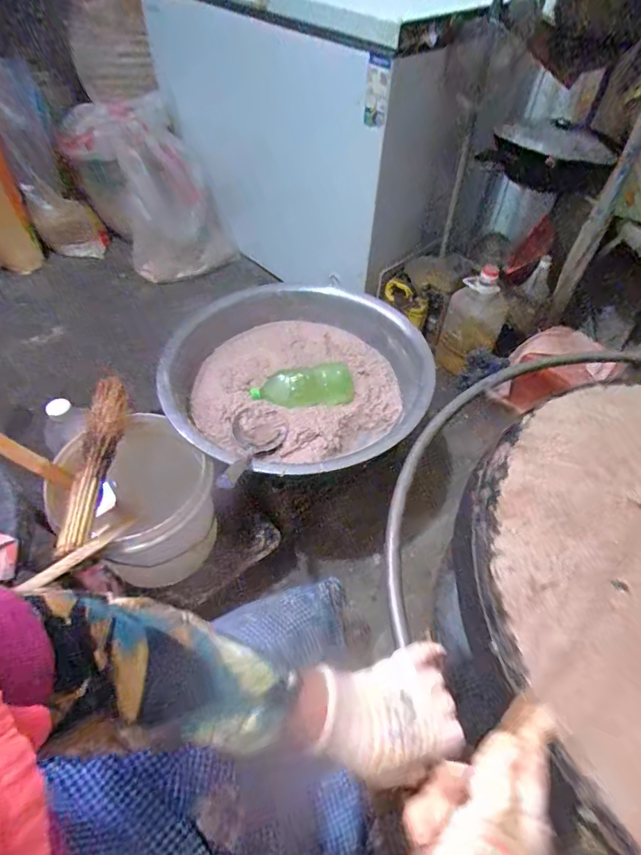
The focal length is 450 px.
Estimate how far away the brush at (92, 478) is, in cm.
77.4
